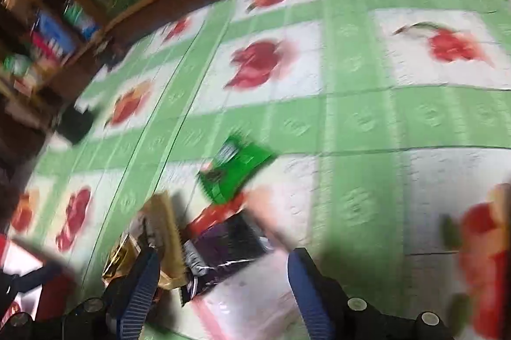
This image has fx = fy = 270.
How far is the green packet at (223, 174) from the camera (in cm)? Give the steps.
Real size ≈ 5.2 cm
Edges: (203, 194), (257, 142)
Size in pixels = √((257 - 203)² + (194 - 142)²) = 75 px
Distance from the camera = focal length × real size / size in pixels = 270 × 5.2 / 75 = 18.7 cm
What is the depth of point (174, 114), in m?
0.286
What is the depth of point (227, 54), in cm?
30.1
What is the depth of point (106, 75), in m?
0.526
